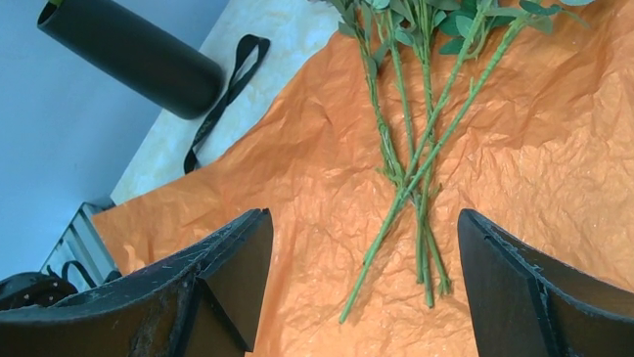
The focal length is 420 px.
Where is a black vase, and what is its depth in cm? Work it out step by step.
Position in the image: (94, 26)
Opposite edges: (115, 78), (148, 22)
Size in pixels = √((148 − 115)² + (78 − 22)²) = 65 px
Real size ≈ 8.4 cm
Depth = focal length × real size ÷ size in pixels = 420 × 8.4 ÷ 65 = 54.3 cm
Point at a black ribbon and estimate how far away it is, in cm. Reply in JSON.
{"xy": [249, 43], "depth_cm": 60.3}
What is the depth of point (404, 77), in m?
0.434
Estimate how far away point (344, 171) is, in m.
0.429
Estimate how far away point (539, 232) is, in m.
0.310
